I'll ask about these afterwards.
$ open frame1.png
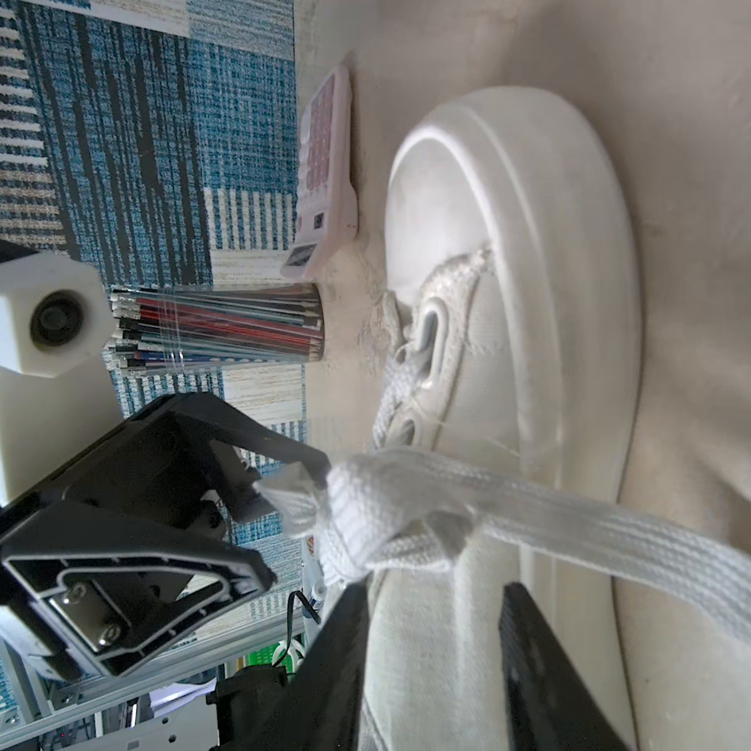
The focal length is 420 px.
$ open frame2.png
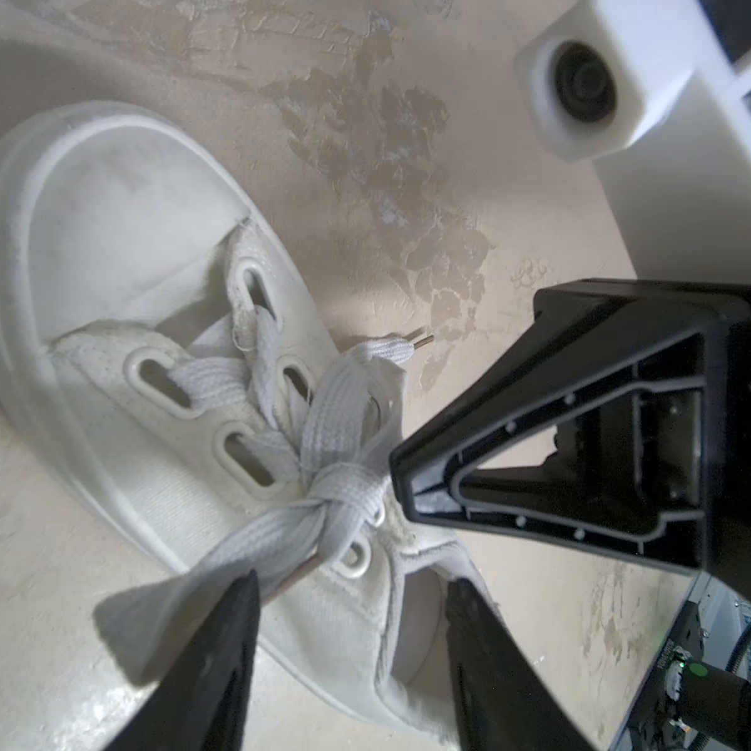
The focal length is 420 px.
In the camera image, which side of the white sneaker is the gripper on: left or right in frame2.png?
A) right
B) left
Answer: A
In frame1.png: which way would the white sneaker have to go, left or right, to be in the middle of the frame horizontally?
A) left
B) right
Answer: A
